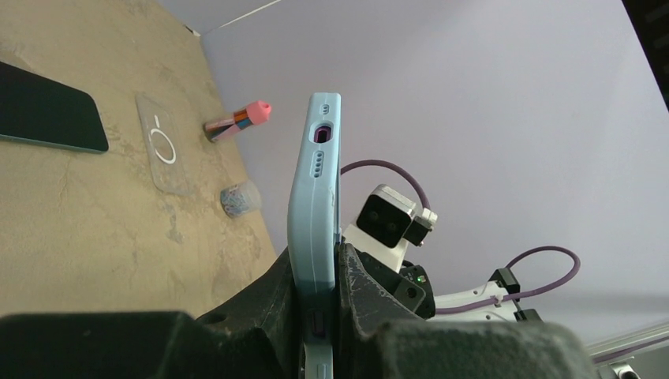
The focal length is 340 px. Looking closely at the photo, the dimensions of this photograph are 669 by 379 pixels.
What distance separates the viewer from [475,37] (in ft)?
2.520

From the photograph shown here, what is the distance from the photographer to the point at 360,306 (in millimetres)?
78

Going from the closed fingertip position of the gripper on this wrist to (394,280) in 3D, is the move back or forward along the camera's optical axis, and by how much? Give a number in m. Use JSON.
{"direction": "forward", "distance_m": 0.121}

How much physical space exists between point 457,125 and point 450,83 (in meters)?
0.098

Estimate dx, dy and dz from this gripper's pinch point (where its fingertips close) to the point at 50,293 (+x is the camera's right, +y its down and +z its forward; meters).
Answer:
(-0.219, 0.054, 0.116)

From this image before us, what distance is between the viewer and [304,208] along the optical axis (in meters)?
0.089

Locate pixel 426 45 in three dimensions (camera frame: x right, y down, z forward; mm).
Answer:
(201, -341, 782)

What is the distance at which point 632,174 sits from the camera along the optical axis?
0.729 m

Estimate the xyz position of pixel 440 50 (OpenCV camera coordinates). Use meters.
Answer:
(0.233, -0.326, 0.777)

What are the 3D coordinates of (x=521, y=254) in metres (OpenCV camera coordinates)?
(0.409, 0.139, 0.758)

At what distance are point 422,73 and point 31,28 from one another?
2.227ft

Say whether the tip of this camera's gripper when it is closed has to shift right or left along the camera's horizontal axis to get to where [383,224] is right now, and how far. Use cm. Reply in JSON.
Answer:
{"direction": "right", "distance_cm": 4.5}

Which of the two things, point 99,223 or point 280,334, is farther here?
point 99,223

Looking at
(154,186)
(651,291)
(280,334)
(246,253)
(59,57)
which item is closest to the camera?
(280,334)

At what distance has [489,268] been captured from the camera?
767 millimetres

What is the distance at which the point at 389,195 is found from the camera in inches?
11.30

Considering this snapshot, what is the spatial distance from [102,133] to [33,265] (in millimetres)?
166

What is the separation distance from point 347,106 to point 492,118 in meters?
0.332

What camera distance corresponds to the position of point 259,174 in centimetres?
82.9

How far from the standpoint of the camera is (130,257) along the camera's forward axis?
0.357 meters

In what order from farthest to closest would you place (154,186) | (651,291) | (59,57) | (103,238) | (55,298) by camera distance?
1. (651,291)
2. (154,186)
3. (59,57)
4. (103,238)
5. (55,298)

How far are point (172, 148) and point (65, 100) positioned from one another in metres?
0.181

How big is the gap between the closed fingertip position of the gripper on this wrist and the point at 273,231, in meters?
0.696

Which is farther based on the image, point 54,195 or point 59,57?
point 59,57

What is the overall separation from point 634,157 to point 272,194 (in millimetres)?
814

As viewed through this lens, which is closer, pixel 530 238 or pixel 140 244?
pixel 140 244

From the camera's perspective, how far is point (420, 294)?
0.844 feet
